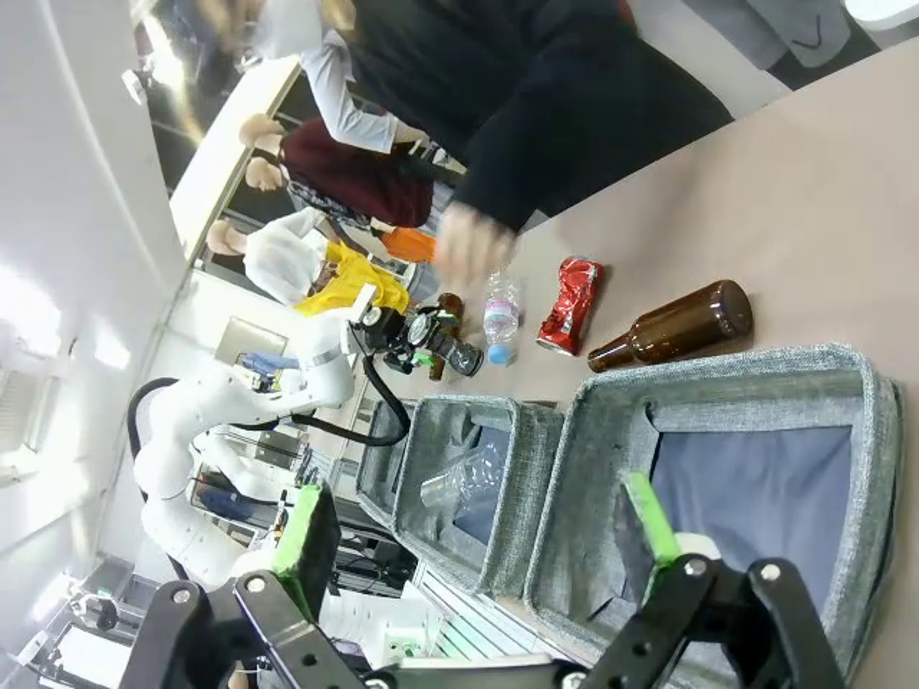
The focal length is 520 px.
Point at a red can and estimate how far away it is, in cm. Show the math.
Position in the image: (579, 273)
Edge pixels: (555, 349), (586, 258)
Apparent size = √((586 - 555)² + (349 - 258)²) = 96 px
Real size ≈ 12.4 cm
Distance = focal length × real size / apparent size = 520 × 12.4 / 96 = 67.2 cm
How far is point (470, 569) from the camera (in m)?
0.605
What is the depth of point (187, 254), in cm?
526.9
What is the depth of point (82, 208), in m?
2.478
